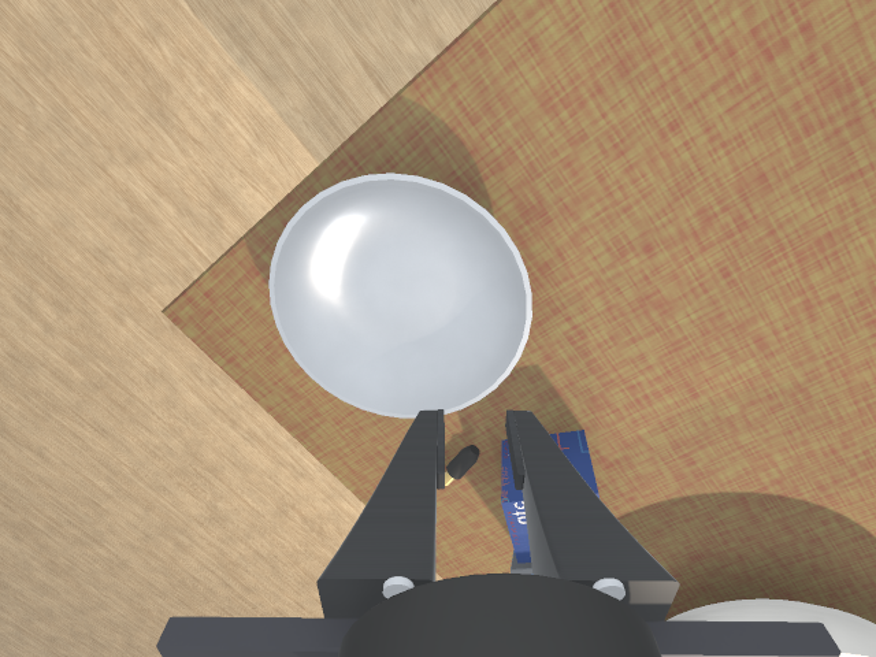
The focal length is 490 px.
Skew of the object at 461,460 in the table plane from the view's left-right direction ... 57°
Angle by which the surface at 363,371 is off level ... 47°
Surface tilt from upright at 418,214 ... 60°
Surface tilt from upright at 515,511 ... 90°
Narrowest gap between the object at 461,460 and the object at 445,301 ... 6 cm
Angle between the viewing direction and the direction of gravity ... 28°
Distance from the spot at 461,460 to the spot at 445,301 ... 12 cm
